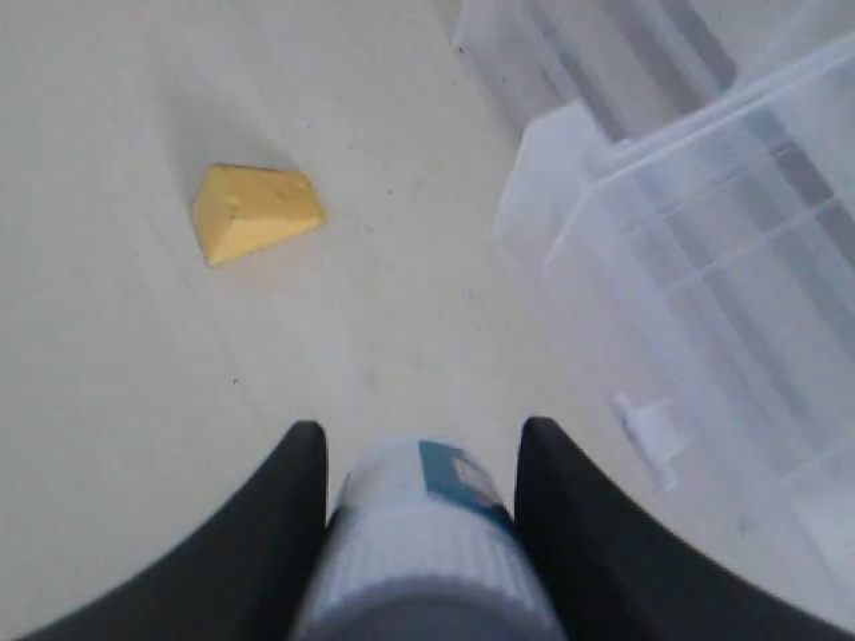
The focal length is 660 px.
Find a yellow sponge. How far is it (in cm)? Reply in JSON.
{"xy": [247, 207], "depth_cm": 34.4}
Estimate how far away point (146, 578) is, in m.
0.070
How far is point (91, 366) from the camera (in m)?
0.342
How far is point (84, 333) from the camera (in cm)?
34.7
